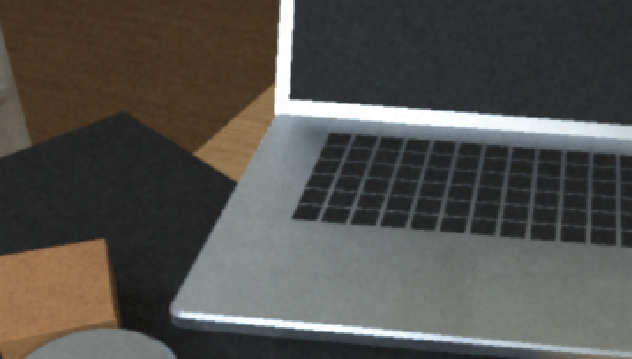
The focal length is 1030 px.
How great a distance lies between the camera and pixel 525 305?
1.885 ft

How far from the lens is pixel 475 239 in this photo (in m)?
0.632

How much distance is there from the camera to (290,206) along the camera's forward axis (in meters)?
0.677

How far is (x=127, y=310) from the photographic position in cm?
61.5

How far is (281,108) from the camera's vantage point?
30.88 inches

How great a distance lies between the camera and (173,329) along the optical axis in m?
0.597

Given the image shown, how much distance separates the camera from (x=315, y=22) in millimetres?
776

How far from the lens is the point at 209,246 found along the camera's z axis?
0.644 metres

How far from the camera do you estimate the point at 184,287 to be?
61.1cm
